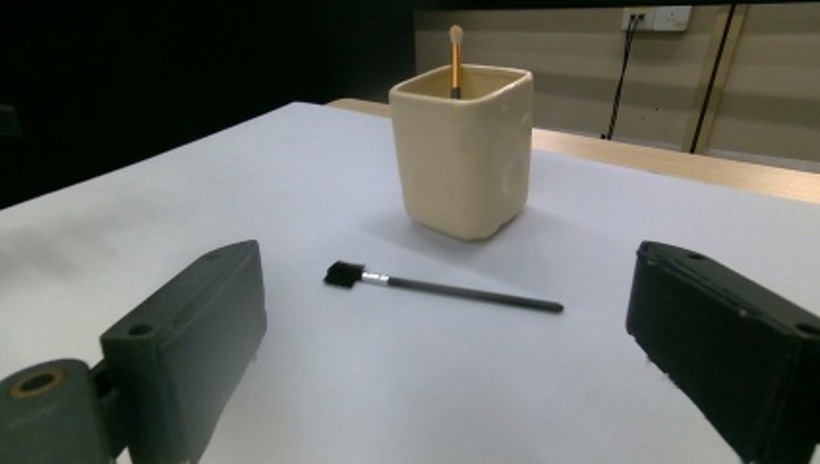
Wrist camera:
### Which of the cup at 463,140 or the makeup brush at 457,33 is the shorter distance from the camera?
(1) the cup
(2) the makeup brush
(1)

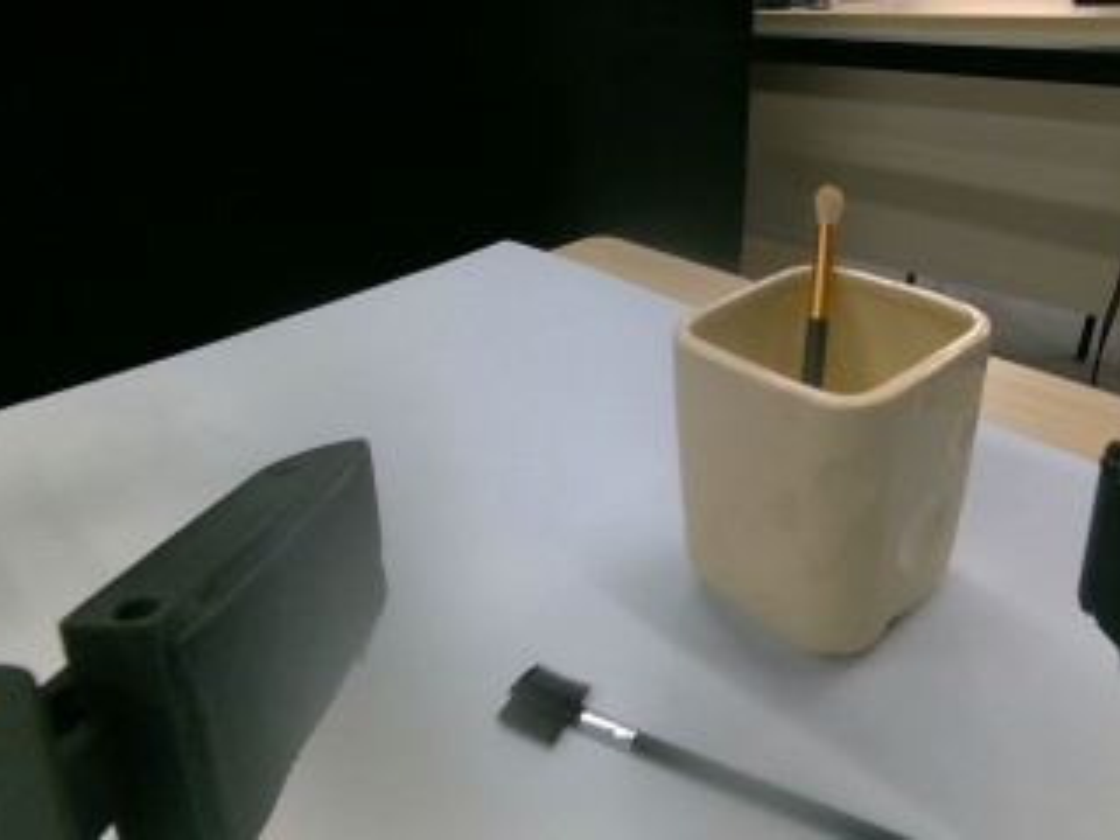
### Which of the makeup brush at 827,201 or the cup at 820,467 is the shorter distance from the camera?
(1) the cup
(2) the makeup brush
(1)

